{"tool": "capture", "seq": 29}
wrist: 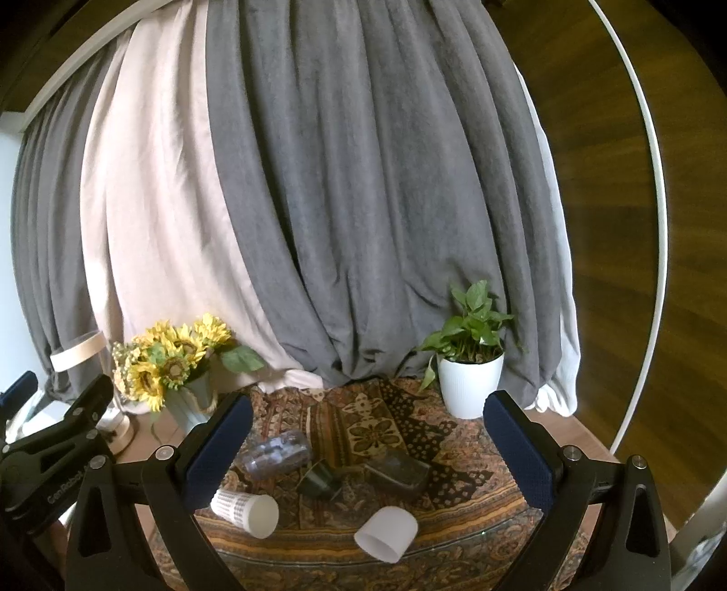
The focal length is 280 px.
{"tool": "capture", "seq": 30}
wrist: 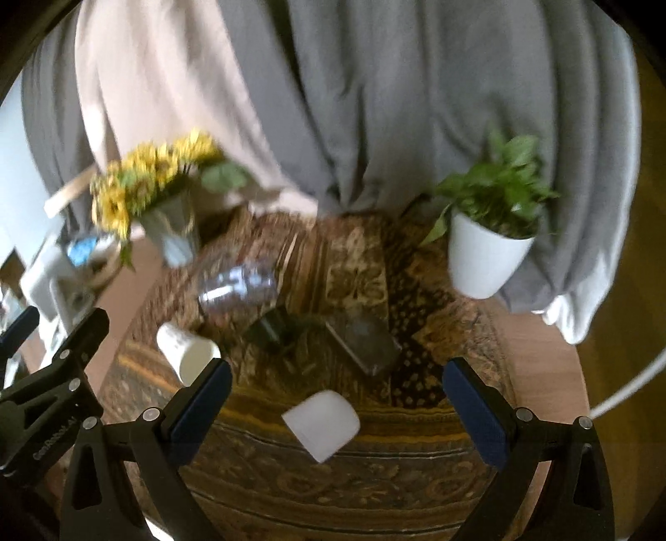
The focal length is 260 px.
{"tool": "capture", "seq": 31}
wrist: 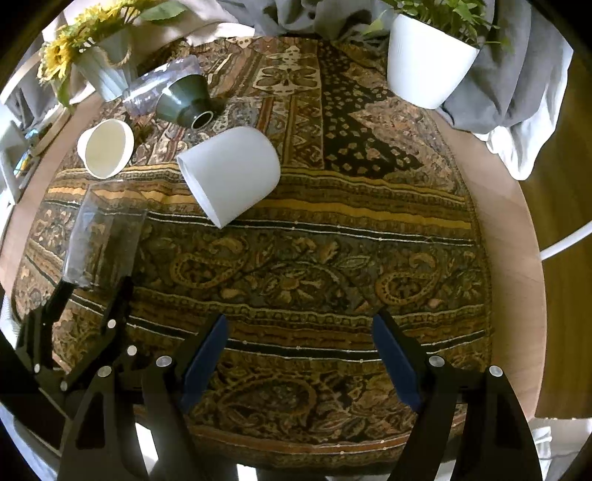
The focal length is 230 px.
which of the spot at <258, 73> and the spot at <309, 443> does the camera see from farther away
spot at <258, 73>
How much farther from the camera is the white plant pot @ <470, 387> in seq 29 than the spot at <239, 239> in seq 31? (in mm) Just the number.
312
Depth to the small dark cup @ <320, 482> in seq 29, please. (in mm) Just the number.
368
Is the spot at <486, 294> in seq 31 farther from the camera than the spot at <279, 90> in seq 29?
No.
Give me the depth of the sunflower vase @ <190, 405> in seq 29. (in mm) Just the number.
472
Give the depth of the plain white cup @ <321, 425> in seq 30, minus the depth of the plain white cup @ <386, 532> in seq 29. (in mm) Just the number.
-38
